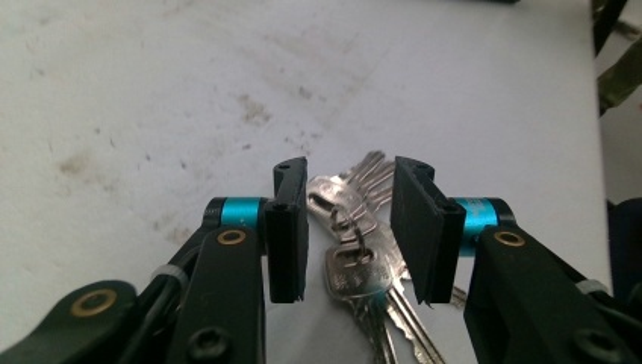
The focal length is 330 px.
The point at (591, 194) — depth?
Answer: 17.4 cm.
Compare the depth of the point at (483, 120) and the point at (146, 173). Which is farther?
Answer: The point at (483, 120).
Determine whether the point at (498, 40) or the point at (556, 155) is closer to the camera.
Answer: The point at (556, 155).
Tell me how much more distant the point at (365, 64) is than the point at (356, 125).
Answer: 3.4 cm.
what's the real distance the point at (483, 120) to the point at (146, 173)
Answer: 18.0 cm.
The point at (365, 64) from the point at (356, 125), distance?
Answer: 5.6 cm.
Find the distance between the point at (498, 40) and the point at (556, 155).
Answer: 12.1 cm.
